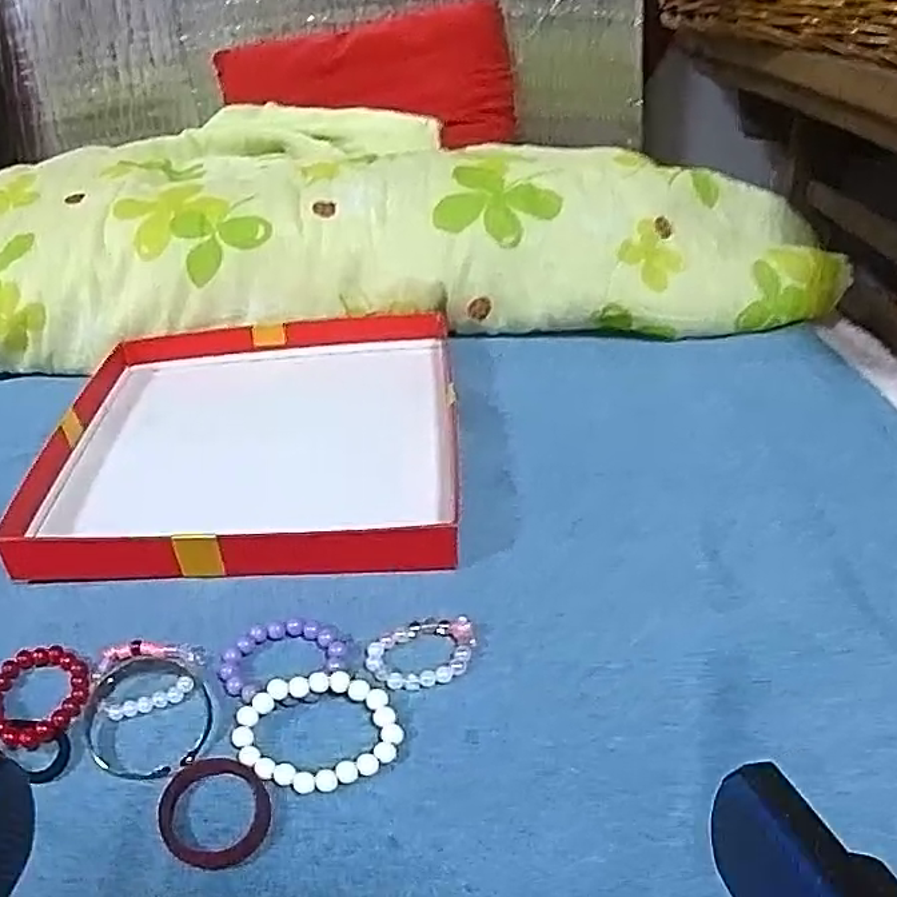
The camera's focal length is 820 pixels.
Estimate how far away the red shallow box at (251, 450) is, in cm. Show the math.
Actual size ≈ 28.0 cm
Edge pixels: (35, 461), (456, 440)
Apparent size = √((456 - 35)² + (461 - 440)²) = 422 px
Distance = focal length × actual size / apparent size = 820 × 28.0 / 422 = 54.4 cm
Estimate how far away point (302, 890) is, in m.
0.30
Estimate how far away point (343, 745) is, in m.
0.35
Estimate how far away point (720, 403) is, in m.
0.55
